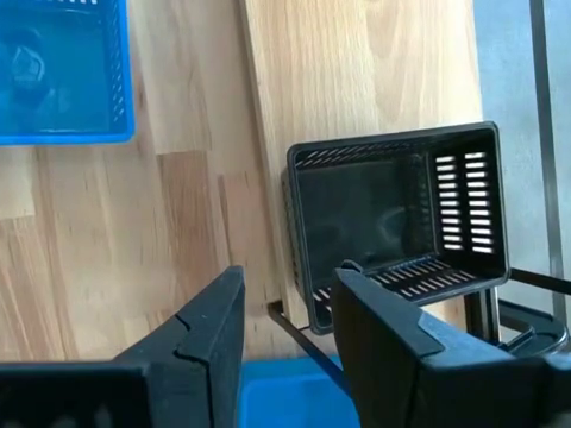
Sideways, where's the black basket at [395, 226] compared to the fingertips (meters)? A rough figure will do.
Right by 0.11 m.
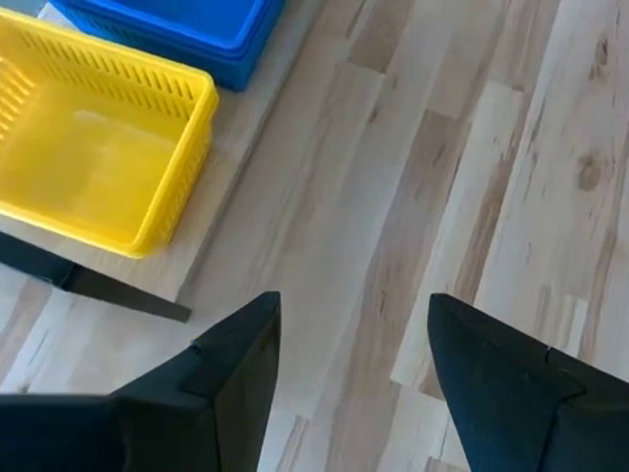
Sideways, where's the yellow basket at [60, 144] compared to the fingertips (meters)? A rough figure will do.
Left by 0.20 m.
